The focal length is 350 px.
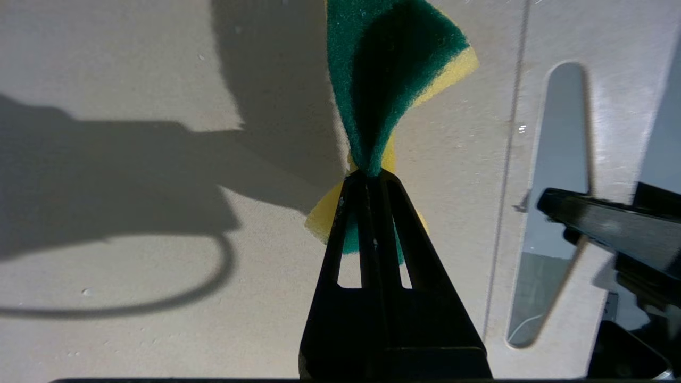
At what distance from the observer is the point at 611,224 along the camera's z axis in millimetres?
156

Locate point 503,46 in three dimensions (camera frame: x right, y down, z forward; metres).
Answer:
(0.077, -0.071, 0.164)

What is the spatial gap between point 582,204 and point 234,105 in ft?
0.561

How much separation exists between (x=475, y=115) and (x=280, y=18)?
0.106 m

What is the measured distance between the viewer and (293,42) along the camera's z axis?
0.538 feet

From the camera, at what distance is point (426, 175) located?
184 mm

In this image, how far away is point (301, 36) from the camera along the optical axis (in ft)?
0.535

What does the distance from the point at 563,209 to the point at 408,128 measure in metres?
0.083

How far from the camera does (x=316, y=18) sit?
161 millimetres

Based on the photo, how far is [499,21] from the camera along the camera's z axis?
16.1cm

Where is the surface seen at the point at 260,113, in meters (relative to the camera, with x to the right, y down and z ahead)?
(-0.040, -0.041, 0.174)

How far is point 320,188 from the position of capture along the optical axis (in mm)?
185

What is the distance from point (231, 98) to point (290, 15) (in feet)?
0.157

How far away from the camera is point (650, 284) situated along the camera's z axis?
17.5cm
